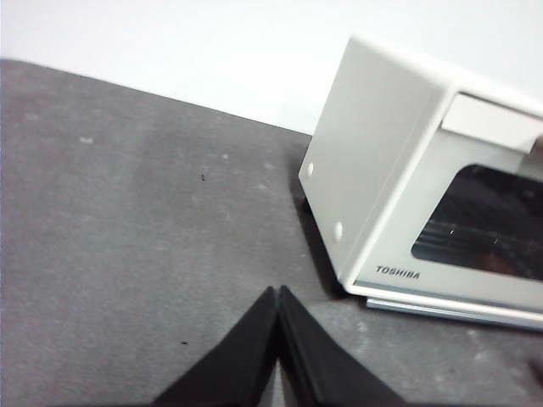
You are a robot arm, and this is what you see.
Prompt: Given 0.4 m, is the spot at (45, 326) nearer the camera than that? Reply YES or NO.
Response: YES

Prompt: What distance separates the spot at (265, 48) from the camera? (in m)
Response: 0.666 m, roughly.

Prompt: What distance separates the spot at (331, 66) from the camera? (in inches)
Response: I'd say 27.4 in.

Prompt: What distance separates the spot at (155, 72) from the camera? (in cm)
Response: 66.1 cm from the camera.

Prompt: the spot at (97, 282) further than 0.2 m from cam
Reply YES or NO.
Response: YES

